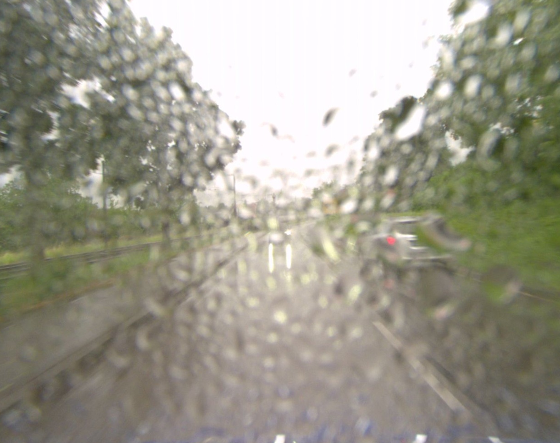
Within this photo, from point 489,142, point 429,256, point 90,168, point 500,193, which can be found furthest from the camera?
point 500,193

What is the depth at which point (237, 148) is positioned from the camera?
20.1 m

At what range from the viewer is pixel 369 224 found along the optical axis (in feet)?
106

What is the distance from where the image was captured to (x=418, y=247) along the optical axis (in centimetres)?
820

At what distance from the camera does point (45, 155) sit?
32.9 ft

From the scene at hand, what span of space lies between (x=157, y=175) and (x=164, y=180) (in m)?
2.14

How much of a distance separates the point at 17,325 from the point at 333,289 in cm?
635

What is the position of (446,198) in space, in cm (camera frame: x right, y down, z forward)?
(1297, -176, 3231)

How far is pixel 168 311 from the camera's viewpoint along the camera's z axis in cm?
791

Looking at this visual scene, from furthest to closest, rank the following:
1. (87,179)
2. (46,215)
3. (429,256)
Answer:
1. (46,215)
2. (87,179)
3. (429,256)

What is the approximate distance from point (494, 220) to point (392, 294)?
27.1ft

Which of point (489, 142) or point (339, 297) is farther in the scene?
point (489, 142)

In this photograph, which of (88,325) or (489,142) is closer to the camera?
(88,325)

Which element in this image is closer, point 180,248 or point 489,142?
point 180,248

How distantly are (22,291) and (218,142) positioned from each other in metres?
11.2

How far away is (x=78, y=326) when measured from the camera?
638cm

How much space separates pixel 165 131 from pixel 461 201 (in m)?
22.2

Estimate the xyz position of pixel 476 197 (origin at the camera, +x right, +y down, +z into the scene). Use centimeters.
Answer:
(1284, -155, 2711)

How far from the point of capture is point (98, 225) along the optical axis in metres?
63.9

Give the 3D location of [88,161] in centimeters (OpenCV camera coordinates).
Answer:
(-427, -134, 935)

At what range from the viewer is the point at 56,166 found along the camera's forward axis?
861 cm

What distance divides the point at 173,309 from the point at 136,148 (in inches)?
408

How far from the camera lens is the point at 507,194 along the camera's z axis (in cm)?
2358
